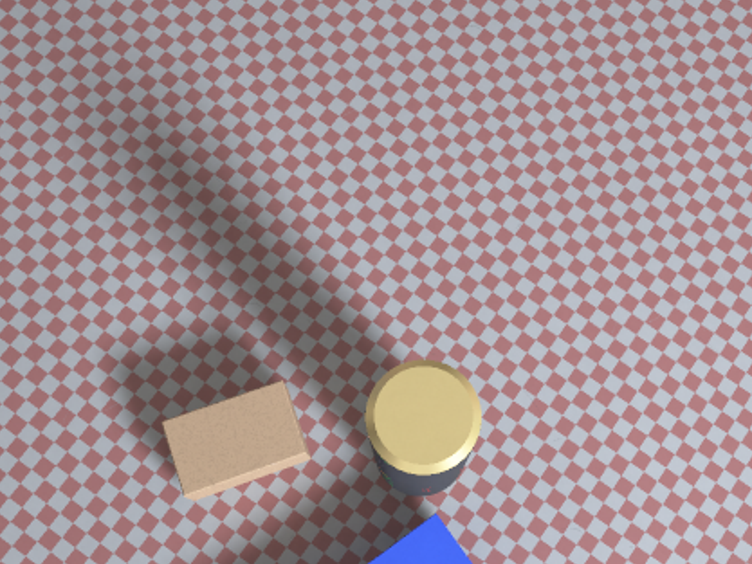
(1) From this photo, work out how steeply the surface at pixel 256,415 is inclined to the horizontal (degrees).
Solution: About 0°.
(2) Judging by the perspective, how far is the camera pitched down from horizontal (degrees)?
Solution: About 73°.
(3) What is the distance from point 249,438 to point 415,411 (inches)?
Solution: About 5 inches.
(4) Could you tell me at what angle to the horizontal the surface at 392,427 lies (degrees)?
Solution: About 0°.
